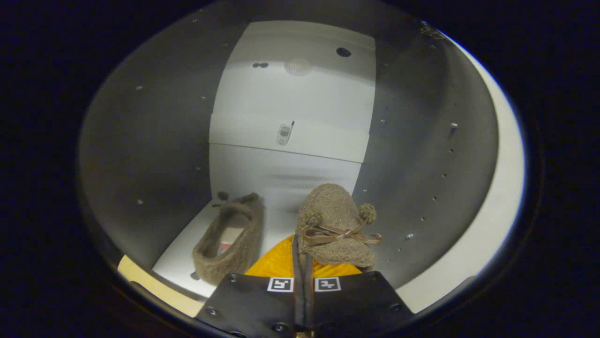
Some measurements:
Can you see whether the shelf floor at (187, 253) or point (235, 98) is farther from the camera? point (235, 98)
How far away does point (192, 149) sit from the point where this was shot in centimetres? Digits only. 22.6
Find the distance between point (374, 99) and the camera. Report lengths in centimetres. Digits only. 27.6
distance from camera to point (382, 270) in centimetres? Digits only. 16.9
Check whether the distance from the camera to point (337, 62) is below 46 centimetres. yes
